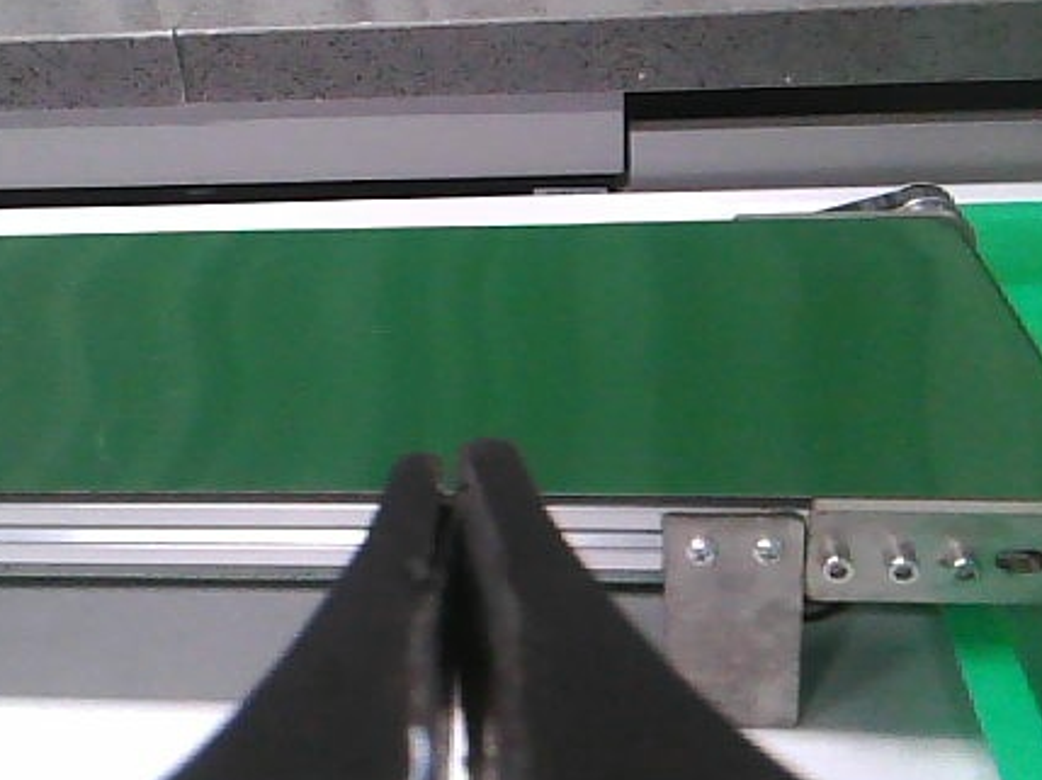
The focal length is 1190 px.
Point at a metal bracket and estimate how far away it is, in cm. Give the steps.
Pixel: (732, 560)
Edge pixels: (666, 618), (802, 618)
Span in pixels = 802 − 666 = 136 px
Actual span ≈ 3.3 cm
Distance from the camera = focal length × actual span / span in pixels = 1190 × 3.3 / 136 = 28.9 cm
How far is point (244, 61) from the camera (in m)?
0.602
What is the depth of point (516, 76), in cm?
59.2
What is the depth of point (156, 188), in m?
0.655
